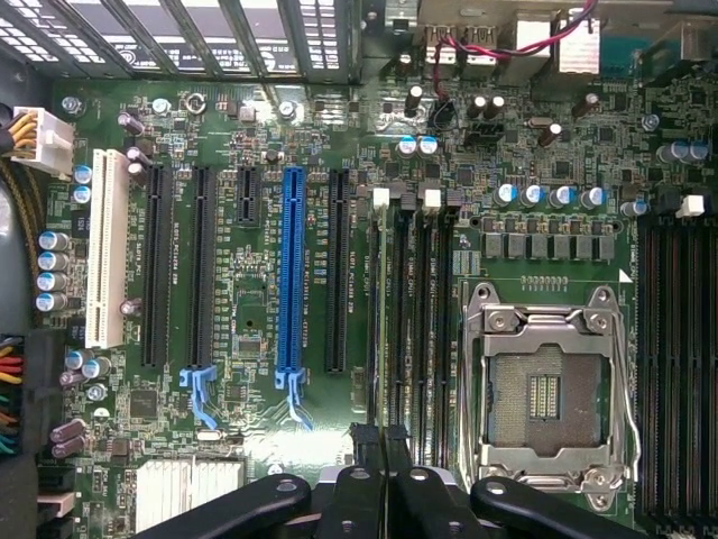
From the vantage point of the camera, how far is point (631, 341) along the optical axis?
0.668ft

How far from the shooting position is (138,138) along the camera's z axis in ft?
0.670

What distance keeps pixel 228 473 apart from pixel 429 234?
0.139 m

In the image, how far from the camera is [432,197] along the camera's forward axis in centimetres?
18.6

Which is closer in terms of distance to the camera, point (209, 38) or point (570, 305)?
point (209, 38)

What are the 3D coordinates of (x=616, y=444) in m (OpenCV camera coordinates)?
(0.118, 0.077, 0.199)

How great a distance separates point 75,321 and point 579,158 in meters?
0.245

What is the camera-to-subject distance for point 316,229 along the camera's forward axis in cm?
20.4

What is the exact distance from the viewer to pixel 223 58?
18.8cm

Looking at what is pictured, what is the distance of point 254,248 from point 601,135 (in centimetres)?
17.2

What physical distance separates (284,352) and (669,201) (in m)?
0.181

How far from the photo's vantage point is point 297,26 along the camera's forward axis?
0.161 metres

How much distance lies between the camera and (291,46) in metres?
0.176

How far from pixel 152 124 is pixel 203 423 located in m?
0.141

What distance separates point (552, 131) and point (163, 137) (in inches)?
6.99

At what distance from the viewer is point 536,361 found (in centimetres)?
20.0

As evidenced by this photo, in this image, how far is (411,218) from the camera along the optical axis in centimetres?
19.4

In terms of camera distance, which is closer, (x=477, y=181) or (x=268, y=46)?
(x=268, y=46)

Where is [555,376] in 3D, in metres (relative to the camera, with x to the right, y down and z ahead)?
(0.090, 0.046, 0.200)

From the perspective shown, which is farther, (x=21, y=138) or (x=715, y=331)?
(x=715, y=331)

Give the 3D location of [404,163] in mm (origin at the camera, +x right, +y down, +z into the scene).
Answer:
(22, -52, 205)
